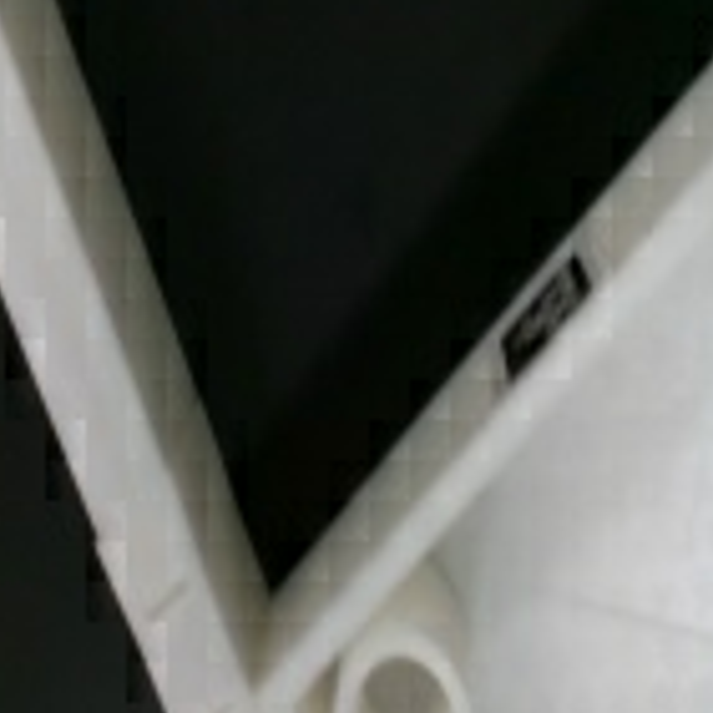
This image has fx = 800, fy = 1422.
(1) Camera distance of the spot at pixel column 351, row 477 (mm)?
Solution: Around 207 mm
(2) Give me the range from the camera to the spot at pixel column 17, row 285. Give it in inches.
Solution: Around 6.8 in
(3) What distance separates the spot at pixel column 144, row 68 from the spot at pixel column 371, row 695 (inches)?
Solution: Around 4.1 in
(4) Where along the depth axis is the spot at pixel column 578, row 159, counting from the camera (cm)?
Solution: Around 19.1 cm
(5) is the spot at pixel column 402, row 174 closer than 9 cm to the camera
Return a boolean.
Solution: False
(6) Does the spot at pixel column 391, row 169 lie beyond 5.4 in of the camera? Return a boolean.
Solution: True
